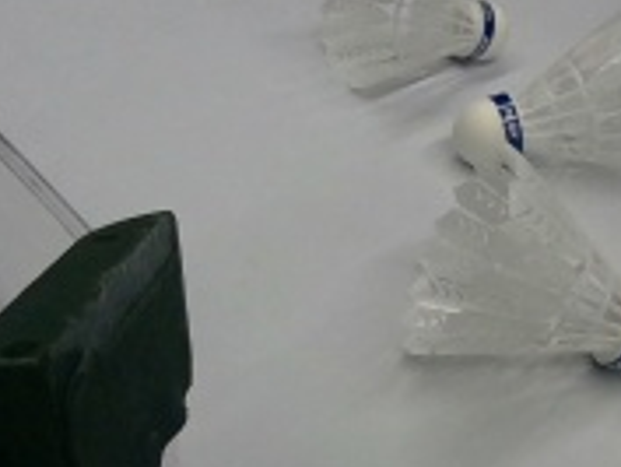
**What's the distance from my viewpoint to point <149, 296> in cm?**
9.4 cm

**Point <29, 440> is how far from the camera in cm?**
7.3 cm

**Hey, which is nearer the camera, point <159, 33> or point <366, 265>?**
point <366, 265>

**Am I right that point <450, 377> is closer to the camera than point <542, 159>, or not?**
yes

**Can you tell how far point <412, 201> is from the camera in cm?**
27.6 cm

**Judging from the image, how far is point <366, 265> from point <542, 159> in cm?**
9.9 cm

